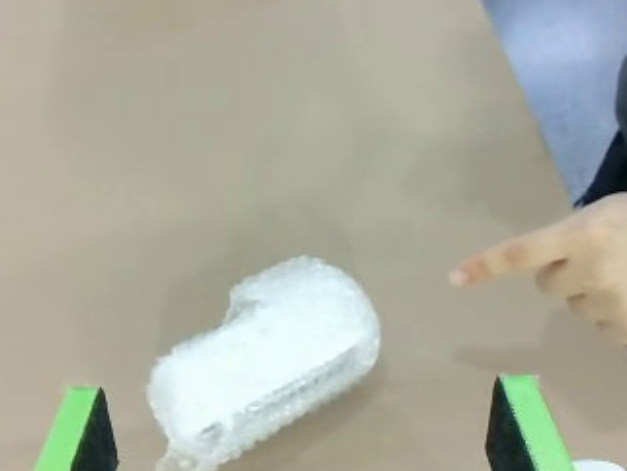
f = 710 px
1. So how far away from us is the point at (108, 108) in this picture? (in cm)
59.6 cm
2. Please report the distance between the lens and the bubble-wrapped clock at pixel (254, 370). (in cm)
41.2 cm
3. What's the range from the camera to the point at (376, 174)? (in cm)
56.5 cm
